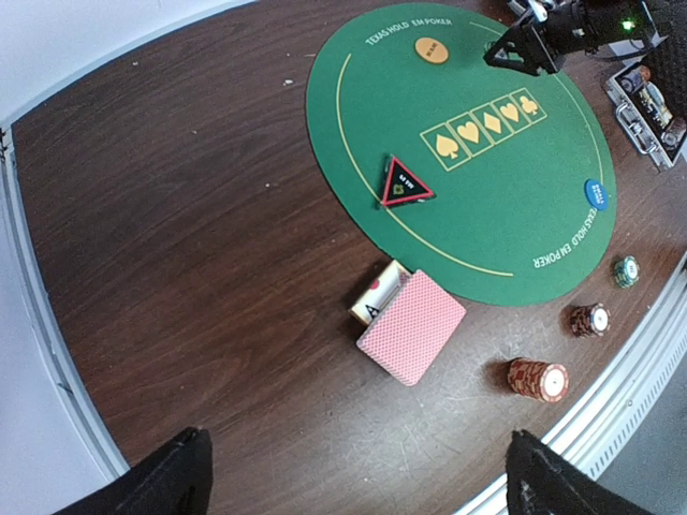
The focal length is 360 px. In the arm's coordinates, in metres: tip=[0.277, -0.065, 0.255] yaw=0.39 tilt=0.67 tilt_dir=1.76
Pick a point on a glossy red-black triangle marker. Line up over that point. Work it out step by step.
Glossy red-black triangle marker: at (404, 188)
Where the gripper would land: (314, 382)
Offset right in the image ≈ 0.088 m
Offset up in the image ≈ 0.201 m
Image right, in the arm's axes = (cos(yaw), sin(yaw)) = (cos(0.39), sin(0.39)) = (0.925, 0.380)
Image up, in the arm's axes = (-sin(yaw), cos(yaw)) = (-0.380, 0.925)
Move = offset right · image right + offset up · image up = 0.088 · (0.925, 0.380) + 0.201 · (-0.380, 0.925) = (0.005, 0.219) m
New position = tip + move = (0.277, -0.065) + (0.005, 0.219) = (0.282, 0.154) m
Length of the move = √(0.005² + 0.219²) = 0.219 m
Lined up before the move (within 0.02 m)? 0.219 ≥ 0.02, so no
